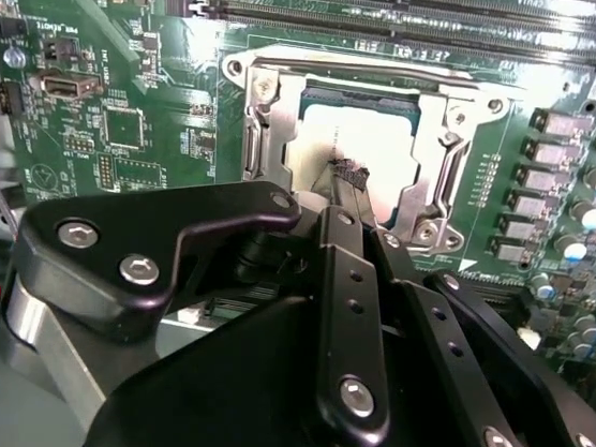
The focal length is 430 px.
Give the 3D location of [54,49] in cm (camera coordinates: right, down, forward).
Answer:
(-9.0, -6.4, 15.7)

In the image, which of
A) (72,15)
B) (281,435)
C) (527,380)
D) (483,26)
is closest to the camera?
(281,435)

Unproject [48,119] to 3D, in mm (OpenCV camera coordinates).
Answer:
(-103, -43, 176)

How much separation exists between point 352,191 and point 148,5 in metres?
0.097

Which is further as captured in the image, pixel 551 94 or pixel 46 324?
pixel 551 94

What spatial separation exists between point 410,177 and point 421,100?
1.13 inches

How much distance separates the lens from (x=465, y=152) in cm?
15.2

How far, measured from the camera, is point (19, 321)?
7.5cm

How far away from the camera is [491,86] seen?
14.4 cm

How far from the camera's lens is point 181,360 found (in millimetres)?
66

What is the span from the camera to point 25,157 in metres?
0.186

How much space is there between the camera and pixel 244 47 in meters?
0.150

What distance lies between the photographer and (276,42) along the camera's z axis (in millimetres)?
147

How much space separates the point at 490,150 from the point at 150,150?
133 millimetres

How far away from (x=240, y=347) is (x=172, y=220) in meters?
0.031

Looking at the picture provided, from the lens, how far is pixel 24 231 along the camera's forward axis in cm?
7.0

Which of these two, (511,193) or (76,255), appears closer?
(76,255)

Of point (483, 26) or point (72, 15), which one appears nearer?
point (483, 26)

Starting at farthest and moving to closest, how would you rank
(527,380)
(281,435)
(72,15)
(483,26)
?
(72,15)
(483,26)
(527,380)
(281,435)

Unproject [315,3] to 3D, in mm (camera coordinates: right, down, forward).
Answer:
(6, -73, 139)

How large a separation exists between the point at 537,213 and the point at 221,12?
0.136m

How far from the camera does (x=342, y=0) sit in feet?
0.449

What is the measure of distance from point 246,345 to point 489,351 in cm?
6.2
